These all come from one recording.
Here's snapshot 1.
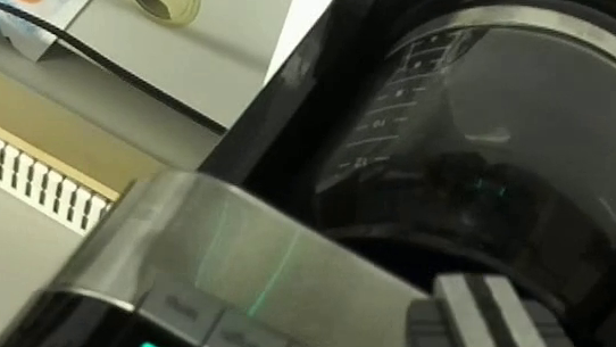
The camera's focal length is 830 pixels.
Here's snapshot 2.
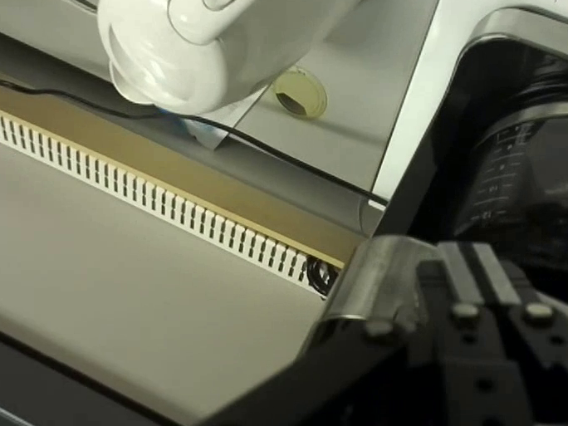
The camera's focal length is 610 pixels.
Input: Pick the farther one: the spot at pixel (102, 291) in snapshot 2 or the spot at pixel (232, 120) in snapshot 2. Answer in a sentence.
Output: I think the spot at pixel (232, 120) in snapshot 2.
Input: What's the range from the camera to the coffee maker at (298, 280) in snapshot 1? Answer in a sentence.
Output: I'd estimate 19.6 centimeters.
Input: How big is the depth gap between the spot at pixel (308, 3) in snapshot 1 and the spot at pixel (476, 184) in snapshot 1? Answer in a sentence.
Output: My estimate is 19.9 centimeters.
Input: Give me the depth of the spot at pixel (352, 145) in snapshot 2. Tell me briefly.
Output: About 74.9 centimeters from the camera.
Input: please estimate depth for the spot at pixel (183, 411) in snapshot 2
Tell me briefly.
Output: 60.7 centimeters or so.
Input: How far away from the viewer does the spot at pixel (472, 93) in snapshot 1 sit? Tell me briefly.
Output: Looks like 29.8 centimeters.
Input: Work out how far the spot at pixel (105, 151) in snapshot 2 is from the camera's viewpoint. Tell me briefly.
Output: 74.5 centimeters or so.
